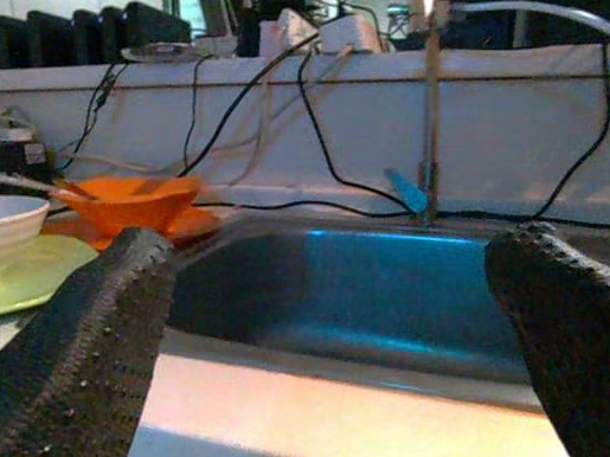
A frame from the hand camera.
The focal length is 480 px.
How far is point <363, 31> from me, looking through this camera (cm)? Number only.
62.7
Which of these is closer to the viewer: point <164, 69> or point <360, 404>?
point <360, 404>
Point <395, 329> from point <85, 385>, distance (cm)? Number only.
59.3
